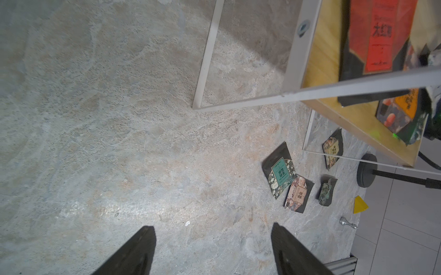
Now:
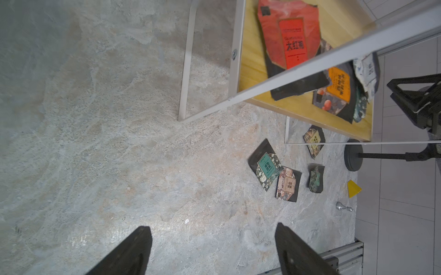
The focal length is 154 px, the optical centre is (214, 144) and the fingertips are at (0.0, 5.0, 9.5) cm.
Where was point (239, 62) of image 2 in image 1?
[311, 41]
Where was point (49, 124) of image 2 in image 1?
[30, 89]
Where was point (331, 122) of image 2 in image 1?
[387, 142]
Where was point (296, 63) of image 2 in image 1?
[379, 59]
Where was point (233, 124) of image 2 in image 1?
[252, 121]
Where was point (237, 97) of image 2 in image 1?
[298, 94]
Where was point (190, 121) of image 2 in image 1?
[206, 110]
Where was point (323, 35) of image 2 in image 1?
[413, 25]
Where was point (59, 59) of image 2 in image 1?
[49, 3]
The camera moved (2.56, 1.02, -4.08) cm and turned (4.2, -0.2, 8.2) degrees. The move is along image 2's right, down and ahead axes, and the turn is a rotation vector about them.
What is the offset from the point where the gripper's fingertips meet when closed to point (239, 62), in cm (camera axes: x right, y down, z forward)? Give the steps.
Match in image 1: (311, 41)
Lens distortion: small
With the camera's turn undone = (311, 41) rotated by (-4.2, 0.2, -8.2) degrees = (293, 44)
Shift in x = 293 − 239 = 54 px
Pixels from centre = 293 − 214 = 79 px
Depth = (focal length × move right − pixels from centre × move ahead) ÷ shift = (154 × 2.56 − 79 × (-4.08)) ÷ 54 = (394.24 − (-322.32)) ÷ 54 = 716.56 ÷ 54 = 13.3 cm
Right of the camera ≈ 2.2 cm
Down from the camera ≈ -6.6 cm
Offset = (right, down, depth) − fingertips = (2.2, -6.6, 13.3) − (0.0, 5.0, 9.5) = (2.2, -11.6, 3.8) cm
Between the fingers? no
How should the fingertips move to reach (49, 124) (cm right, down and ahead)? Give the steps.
Match in image 1: (30, 89)
Lens distortion: small
With the camera's turn undone = (30, 89) rotated by (-4.2, 0.2, -8.2) degrees = (29, 128)
Shift in x = 29 − 49 = -20 px
Pixels from centre = 29 − 214 = -185 px
Depth = (focal length × move right − pixels from centre × move ahead) ÷ shift = (154 × 2.56 − (-185) × (-4.08)) ÷ (-20) = (394.24 − 754.8) ÷ (-20) = -360.56 ÷ (-20) = 18.0 cm
Right of the camera = (x − centre x) × depth ÷ focal length = (49 − 214) × 18.0 ÷ 154 = -19.3 cm
Down from the camera = (y − centre y) × depth ÷ focal length = (124 − 144) × 18.0 ÷ 154 = -2.3 cm
Offset = (right, down, depth) − fingertips = (-19.3, -2.3, 18.0) − (0.0, 5.0, 9.5) = (-19.3, -7.3, 8.5) cm
Between the fingers? no
